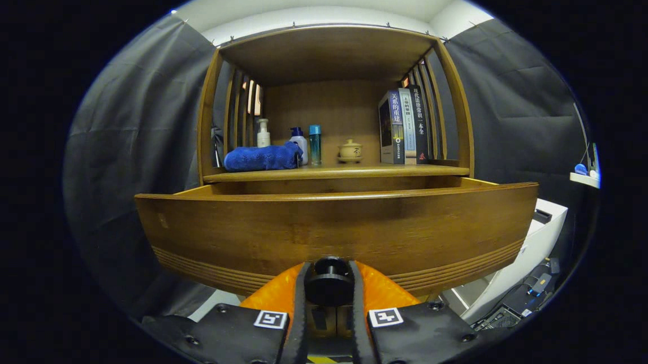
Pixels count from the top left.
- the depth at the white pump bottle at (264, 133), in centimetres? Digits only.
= 59.7
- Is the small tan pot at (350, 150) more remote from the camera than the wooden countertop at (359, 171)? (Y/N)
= Y.
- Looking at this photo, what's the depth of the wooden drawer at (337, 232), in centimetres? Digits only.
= 13.1
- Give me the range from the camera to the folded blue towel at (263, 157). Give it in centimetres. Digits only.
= 39.2
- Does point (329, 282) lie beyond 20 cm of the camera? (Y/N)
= N.
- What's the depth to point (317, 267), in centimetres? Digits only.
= 12.6
